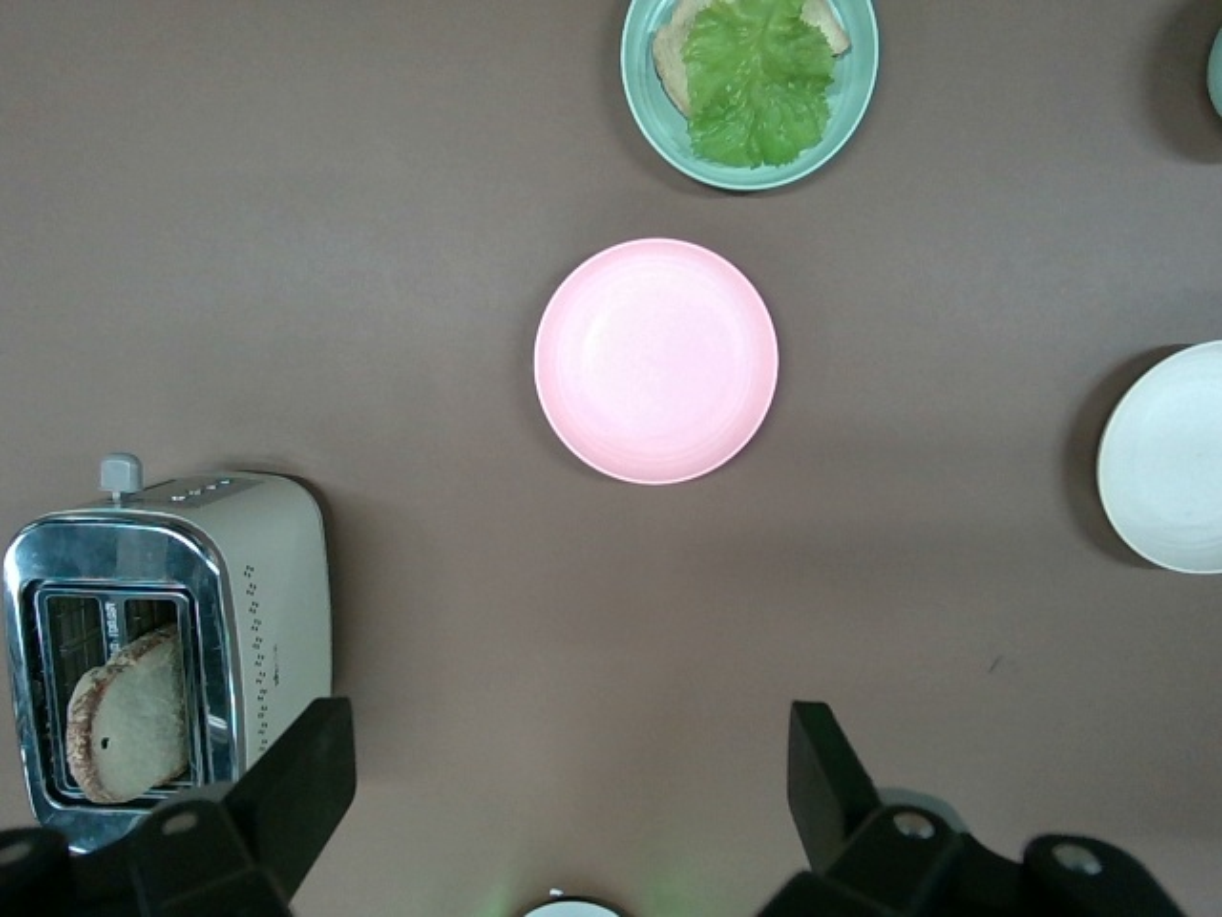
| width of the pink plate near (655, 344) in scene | 8 inches |
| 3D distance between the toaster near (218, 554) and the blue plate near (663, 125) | 18 inches |
